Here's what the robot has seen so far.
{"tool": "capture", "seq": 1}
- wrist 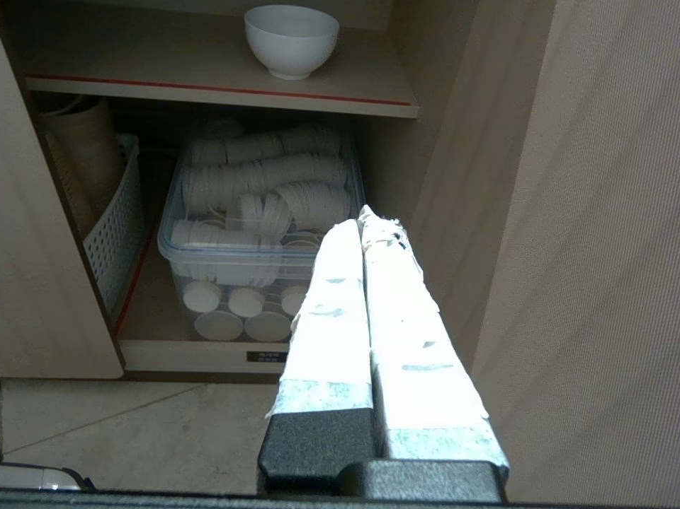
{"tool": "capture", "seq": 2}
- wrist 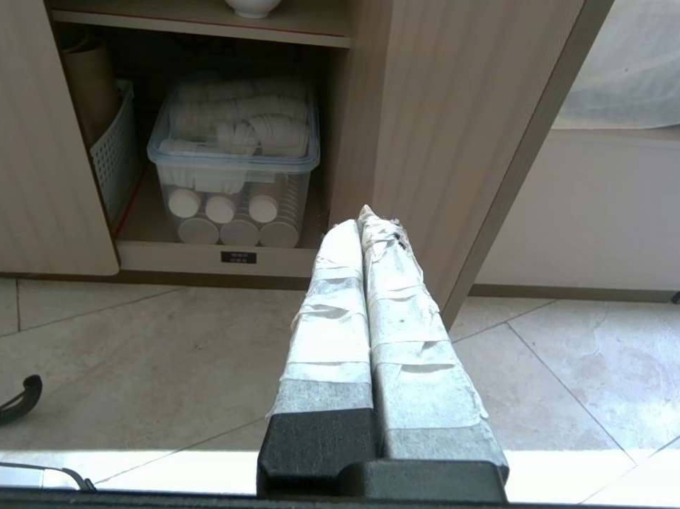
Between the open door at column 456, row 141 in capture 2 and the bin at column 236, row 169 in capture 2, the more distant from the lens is the bin.
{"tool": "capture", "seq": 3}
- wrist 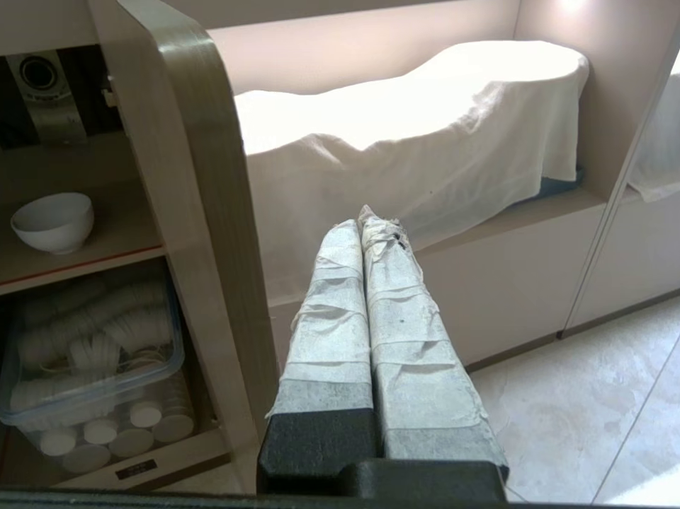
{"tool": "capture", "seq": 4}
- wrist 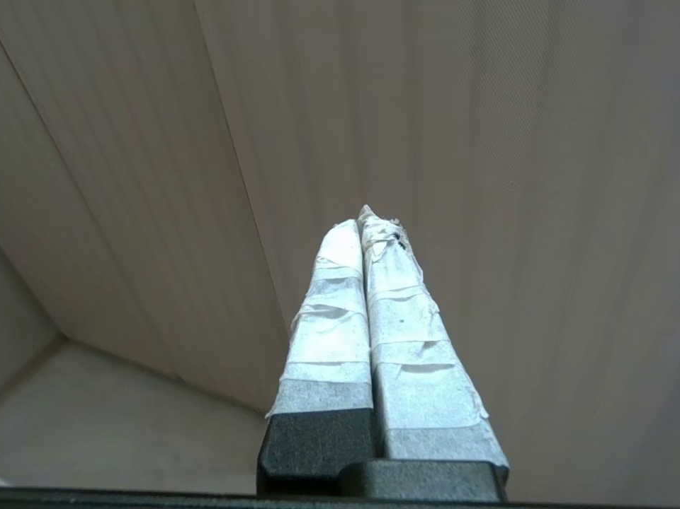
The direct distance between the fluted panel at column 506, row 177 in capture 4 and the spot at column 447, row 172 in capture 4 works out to 5.3 cm.
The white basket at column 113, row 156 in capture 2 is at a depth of 88.7 cm.
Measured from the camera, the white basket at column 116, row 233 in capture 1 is 73.9 cm away.
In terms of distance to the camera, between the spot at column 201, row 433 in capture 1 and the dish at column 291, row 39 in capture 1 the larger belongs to the spot at column 201, row 433 in capture 1.
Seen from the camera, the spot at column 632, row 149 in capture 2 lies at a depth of 79.1 cm.
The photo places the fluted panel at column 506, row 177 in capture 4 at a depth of 41.9 cm.
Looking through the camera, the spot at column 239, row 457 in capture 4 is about 93.1 cm away.
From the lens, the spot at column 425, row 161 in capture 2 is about 41.0 cm away.
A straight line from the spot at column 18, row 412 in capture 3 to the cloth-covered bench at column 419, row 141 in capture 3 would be 78.1 cm long.
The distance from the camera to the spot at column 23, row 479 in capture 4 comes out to 93.6 cm.
